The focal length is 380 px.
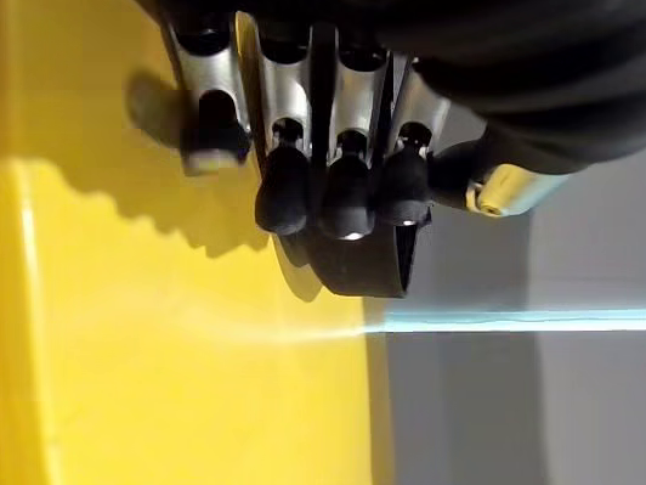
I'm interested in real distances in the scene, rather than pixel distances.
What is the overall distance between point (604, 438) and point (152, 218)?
34.28 inches

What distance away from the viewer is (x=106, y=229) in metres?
0.063

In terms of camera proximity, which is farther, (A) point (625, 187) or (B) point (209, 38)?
(A) point (625, 187)

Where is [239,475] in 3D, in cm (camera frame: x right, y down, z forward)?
(-2.8, 7.8, 12.5)

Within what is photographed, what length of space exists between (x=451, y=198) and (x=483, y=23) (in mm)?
65

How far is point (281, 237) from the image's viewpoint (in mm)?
150

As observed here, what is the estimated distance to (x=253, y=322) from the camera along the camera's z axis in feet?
0.426

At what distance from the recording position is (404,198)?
96 millimetres

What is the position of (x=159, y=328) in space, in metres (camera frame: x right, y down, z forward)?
(-0.033, 0.017, 0.076)

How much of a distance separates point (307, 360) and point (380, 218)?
0.099 meters

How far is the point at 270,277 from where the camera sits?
142 mm

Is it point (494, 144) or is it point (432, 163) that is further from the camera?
point (432, 163)

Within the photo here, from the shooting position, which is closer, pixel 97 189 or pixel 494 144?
pixel 97 189

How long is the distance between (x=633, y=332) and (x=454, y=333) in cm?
29.8

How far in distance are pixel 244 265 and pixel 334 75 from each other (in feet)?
0.208

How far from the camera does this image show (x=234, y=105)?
95 mm

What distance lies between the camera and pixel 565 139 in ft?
0.205

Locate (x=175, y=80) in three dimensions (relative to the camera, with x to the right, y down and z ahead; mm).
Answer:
(-34, -38, 89)

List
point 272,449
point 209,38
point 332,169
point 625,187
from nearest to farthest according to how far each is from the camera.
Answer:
point 209,38, point 332,169, point 272,449, point 625,187

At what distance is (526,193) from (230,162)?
7.3 cm

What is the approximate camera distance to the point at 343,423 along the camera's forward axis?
0.222 metres

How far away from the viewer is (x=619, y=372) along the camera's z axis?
66.2cm

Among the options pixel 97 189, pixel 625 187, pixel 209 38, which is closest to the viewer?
pixel 97 189
